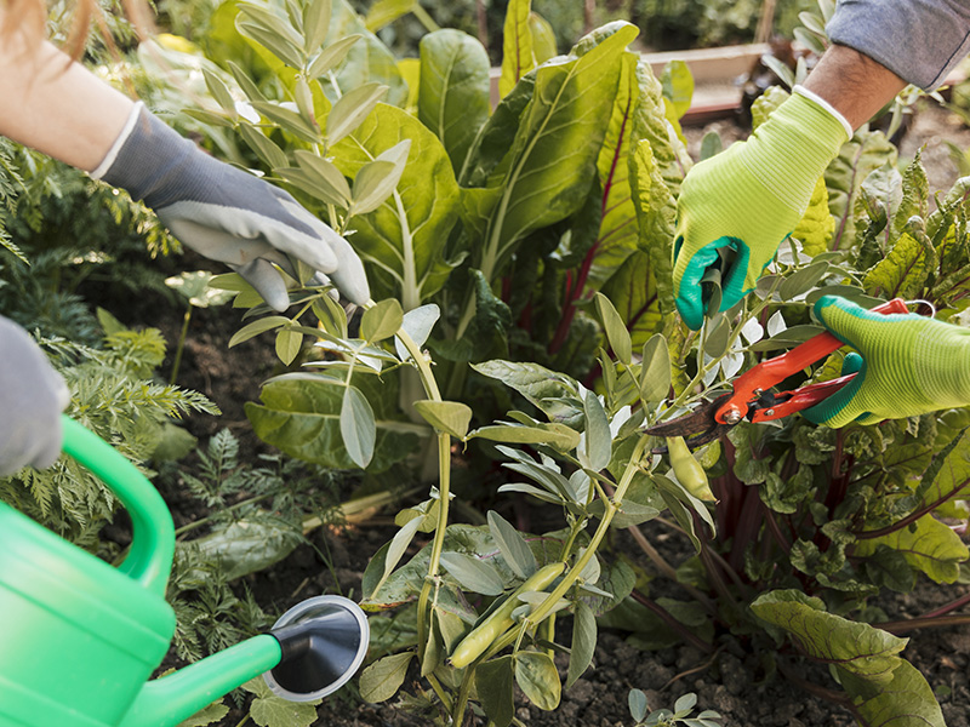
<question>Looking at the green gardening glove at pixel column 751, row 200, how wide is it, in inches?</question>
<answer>Around 3.6 in across.</answer>
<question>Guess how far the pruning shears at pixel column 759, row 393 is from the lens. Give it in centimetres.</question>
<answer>I'd estimate 91.5 cm.</answer>
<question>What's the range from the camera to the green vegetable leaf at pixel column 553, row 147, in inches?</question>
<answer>49.6 in.</answer>
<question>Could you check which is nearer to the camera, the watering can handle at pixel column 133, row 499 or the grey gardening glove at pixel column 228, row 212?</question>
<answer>That would be the watering can handle.</answer>
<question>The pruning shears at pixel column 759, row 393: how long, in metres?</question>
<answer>It measures roughly 0.203 m.</answer>
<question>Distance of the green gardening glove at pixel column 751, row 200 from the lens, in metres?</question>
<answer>It's roughly 1.001 m from the lens.</answer>
